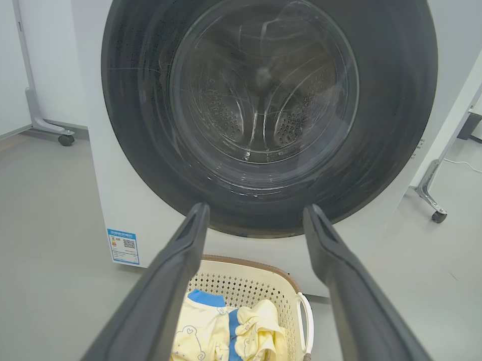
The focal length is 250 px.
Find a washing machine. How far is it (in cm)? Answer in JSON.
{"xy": [260, 97], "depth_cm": 44.2}
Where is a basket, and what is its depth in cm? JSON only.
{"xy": [247, 281], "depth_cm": 56.5}
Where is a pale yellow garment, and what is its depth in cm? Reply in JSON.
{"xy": [260, 344], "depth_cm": 44.2}
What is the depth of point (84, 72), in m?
0.386
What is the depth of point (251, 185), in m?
0.486
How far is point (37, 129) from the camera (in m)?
1.160
